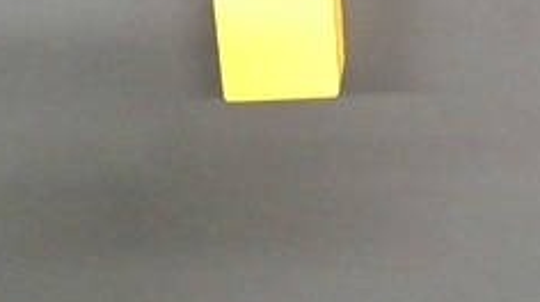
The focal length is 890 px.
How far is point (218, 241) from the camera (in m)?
0.440
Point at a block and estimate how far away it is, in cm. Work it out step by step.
Position in the image: (278, 14)
Edge pixels: (218, 38), (341, 29)
Size in the image = sqrt((341 - 218)^2 + (38 - 29)^2) = 123 px
Actual size ≈ 5.0 cm
Depth = focal length * actual size / size in the image = 890 * 5.0 / 123 = 36.2 cm
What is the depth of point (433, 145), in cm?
42.5
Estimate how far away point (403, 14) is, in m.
0.412
